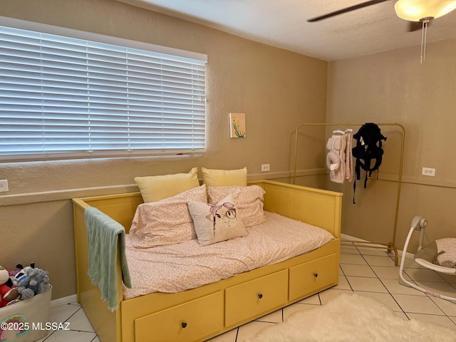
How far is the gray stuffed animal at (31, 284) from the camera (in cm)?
204.1
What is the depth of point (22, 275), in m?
2.096
